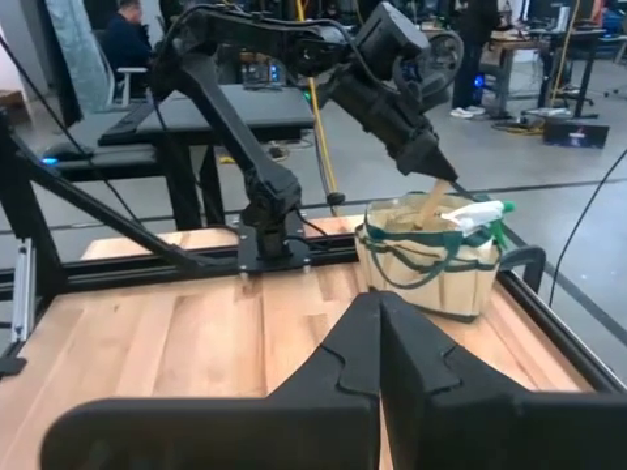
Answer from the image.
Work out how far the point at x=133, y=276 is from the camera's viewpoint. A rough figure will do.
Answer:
0.73 meters
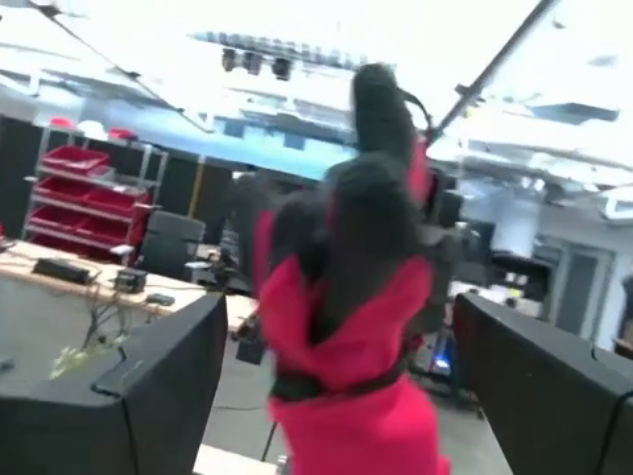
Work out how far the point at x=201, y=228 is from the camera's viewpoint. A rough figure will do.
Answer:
3.62 meters
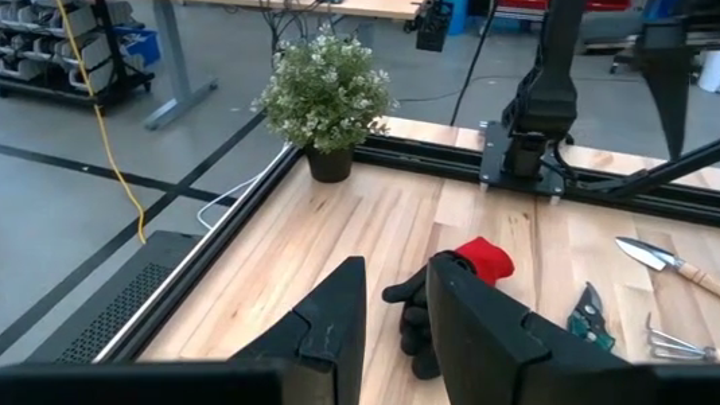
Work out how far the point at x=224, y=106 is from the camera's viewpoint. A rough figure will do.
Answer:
2.88 meters
